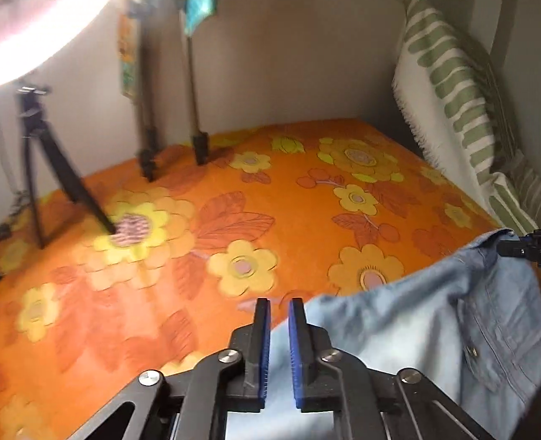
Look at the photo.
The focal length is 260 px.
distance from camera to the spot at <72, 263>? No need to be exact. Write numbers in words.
two hundred thirty-seven millimetres
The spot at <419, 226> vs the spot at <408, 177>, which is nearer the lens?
the spot at <419, 226>
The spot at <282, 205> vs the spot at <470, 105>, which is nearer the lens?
the spot at <282, 205>
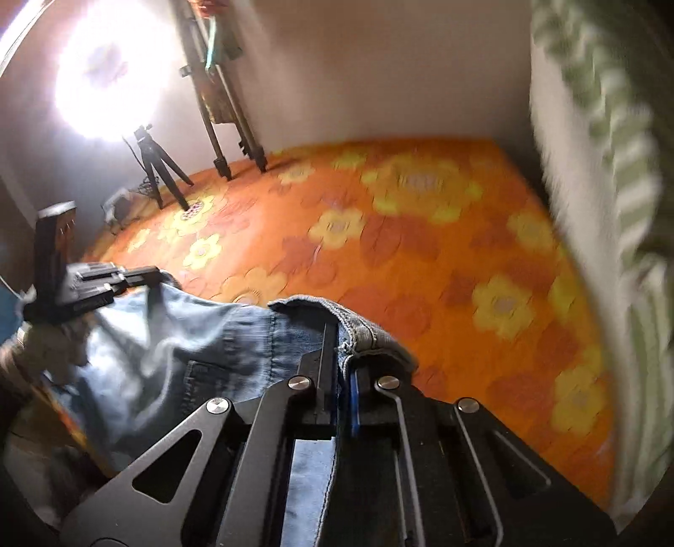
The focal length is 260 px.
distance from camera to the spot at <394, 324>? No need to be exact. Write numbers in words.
two hundred eighteen millimetres
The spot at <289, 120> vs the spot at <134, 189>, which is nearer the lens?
the spot at <289, 120>
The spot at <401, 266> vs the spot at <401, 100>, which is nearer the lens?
the spot at <401, 266>
